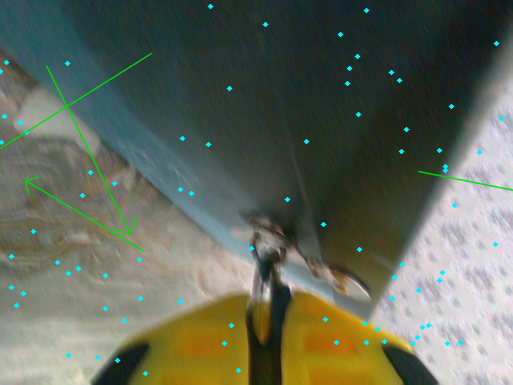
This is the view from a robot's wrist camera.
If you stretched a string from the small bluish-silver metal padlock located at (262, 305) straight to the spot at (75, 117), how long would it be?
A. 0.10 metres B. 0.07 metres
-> B.
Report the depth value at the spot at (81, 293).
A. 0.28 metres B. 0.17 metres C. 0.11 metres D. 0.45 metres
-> C.
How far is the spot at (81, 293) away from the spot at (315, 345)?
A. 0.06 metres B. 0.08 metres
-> B.
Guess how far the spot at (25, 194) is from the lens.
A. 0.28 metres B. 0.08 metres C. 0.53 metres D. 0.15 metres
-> B.
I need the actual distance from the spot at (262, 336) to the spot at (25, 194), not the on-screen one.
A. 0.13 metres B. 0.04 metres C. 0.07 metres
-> C.
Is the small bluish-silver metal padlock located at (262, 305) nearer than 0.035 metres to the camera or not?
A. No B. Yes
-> A.
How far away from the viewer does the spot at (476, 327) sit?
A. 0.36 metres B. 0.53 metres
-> B.
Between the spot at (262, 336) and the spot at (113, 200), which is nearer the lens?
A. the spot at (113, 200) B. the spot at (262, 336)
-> B.
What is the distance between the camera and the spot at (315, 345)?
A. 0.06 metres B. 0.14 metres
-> A.
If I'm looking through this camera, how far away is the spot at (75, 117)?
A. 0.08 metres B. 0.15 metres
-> A.
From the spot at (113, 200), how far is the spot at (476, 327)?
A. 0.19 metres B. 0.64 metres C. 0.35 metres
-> B.
